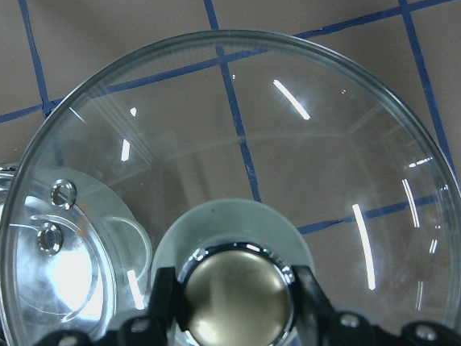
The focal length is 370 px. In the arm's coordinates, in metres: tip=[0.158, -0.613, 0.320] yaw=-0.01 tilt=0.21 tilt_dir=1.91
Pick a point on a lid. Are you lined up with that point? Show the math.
Lid: pixel (266, 118)
Where the gripper would land: (232, 287)
Gap right in the image ≈ 0.043 m
Gap up in the image ≈ 0.125 m
Image right, in the arm's axes = (cos(yaw), sin(yaw)) = (cos(-0.01), sin(-0.01)) = (1.000, -0.010)
Image up, in the arm's axes = (-sin(yaw), cos(yaw)) = (0.010, 1.000)
Move = gap right × image right + gap up × image up = 0.043 × (1.000, -0.010) + 0.125 × (0.010, 1.000) = (0.044, 0.125) m
Target = tip + move = (0.158, -0.613) + (0.044, 0.125) = (0.202, -0.488) m
Length of the move = √(0.044² + 0.125²) = 0.133 m
Lined up (within 0.02 m)? 0.133 ≥ 0.02, so no
